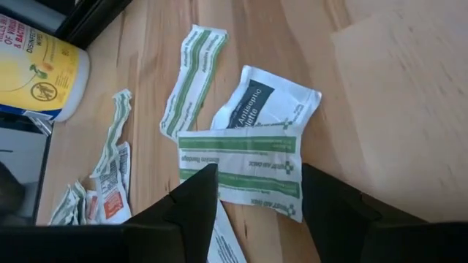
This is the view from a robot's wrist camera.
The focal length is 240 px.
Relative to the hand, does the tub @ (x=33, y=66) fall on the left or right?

left

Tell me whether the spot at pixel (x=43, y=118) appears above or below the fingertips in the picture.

above

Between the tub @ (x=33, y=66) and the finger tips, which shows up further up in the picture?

the tub @ (x=33, y=66)

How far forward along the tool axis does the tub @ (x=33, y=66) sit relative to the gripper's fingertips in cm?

17.4cm

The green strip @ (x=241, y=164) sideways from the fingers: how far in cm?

left by 0.8cm

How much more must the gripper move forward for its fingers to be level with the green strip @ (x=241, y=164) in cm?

1.9cm

